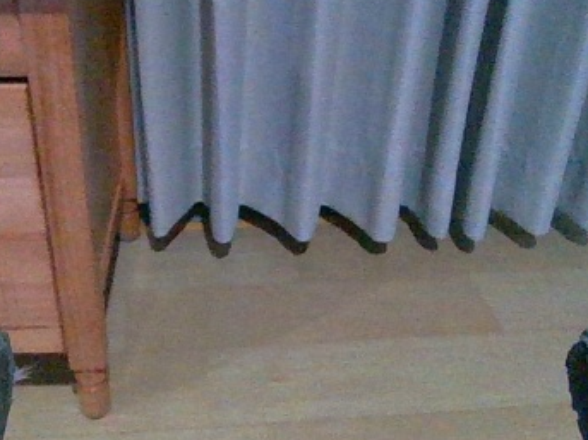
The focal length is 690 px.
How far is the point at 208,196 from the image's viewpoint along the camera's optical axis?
3.185 feet

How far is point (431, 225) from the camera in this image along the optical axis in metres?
1.03

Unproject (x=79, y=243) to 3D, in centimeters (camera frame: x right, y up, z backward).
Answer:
(-19.8, -2.2, -61.6)

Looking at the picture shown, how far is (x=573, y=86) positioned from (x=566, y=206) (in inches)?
9.20

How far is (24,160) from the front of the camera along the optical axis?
22.36 inches

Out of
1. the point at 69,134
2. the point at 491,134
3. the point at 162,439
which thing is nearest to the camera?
the point at 69,134

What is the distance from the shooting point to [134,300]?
0.97 meters

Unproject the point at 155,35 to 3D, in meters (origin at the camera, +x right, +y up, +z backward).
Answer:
(-0.172, 0.230, -0.828)

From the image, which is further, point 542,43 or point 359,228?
point 359,228

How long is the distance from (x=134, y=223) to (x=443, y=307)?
0.47m

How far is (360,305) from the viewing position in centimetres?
100.6

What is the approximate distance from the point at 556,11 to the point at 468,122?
178 mm

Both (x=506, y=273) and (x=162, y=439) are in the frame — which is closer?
(x=162, y=439)

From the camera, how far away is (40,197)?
0.59m

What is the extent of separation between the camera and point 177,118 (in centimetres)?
88.7

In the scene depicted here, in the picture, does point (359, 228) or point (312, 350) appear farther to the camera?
point (359, 228)

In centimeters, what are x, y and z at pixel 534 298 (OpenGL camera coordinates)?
(34.8, -11.5, -103.6)

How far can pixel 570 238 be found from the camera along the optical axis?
45.80 inches

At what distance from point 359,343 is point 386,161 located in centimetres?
25.0

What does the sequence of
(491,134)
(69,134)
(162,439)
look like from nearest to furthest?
(69,134) < (162,439) < (491,134)

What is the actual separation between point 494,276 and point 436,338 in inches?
7.05

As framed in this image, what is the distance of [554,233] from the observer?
1.18m

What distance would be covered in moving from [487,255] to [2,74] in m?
0.82
